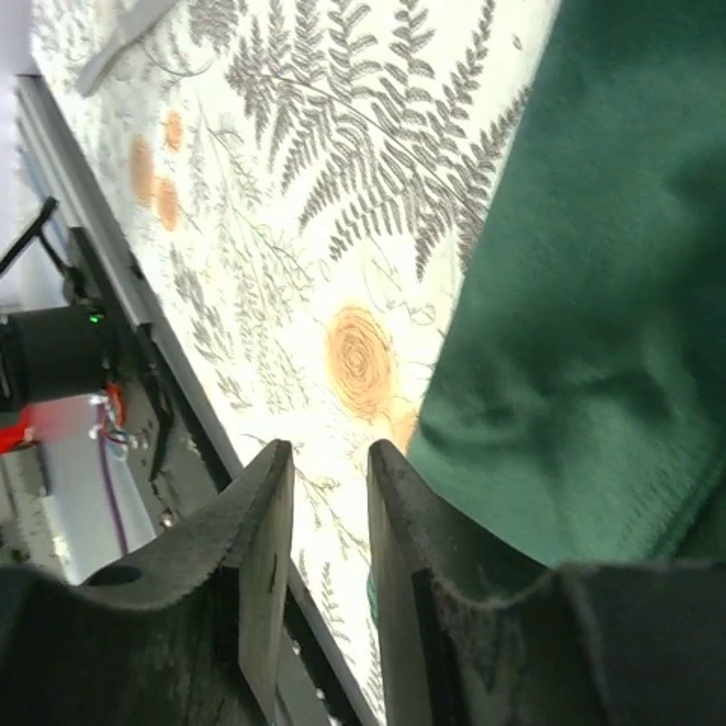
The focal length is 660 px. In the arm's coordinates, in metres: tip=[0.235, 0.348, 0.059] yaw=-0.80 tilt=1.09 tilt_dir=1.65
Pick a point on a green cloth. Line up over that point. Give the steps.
Green cloth: at (716, 173)
Spot straight below the gripper: (475, 412)
Gap right in the image ≈ 0.053 m
Gap up in the image ≈ 0.060 m
Image right, in the arm's axes = (cos(yaw), sin(yaw)) = (cos(-0.80), sin(-0.80)) = (0.697, -0.717)
Image up, in the arm's axes = (-sin(yaw), cos(yaw)) = (0.717, 0.697)
Move = gap right · image right + gap up · image up = 0.053 · (0.697, -0.717) + 0.060 · (0.717, 0.697) = (0.080, 0.004) m
Goal = tip + move = (0.235, 0.348) + (0.080, 0.004) = (0.315, 0.352) m
Length of the move = √(0.080² + 0.004²) = 0.080 m
Lined up already (within 0.02 m)? 0.080 ≥ 0.02, so no
